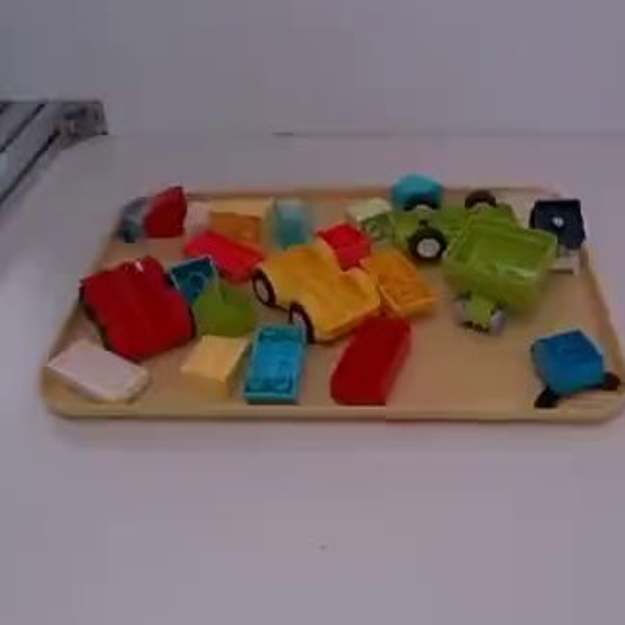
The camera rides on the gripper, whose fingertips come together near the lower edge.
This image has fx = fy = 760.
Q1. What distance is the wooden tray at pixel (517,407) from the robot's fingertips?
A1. 15 inches

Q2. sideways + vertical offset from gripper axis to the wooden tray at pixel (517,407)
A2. right by 5 inches and down by 7 inches

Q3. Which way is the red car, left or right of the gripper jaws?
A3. left

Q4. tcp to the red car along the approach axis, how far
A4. 16 inches

